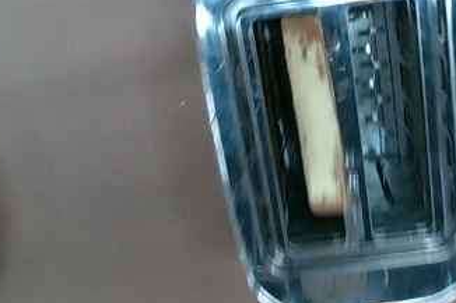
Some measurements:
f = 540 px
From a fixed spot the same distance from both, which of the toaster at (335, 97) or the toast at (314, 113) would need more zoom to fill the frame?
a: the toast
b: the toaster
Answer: a: the toast
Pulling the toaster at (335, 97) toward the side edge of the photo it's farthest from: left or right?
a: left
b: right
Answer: a: left
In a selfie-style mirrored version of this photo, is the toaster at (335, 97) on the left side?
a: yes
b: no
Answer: a: yes
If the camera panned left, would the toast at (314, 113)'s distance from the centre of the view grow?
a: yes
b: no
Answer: a: yes
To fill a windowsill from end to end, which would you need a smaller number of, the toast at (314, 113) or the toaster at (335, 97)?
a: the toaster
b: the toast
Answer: a: the toaster
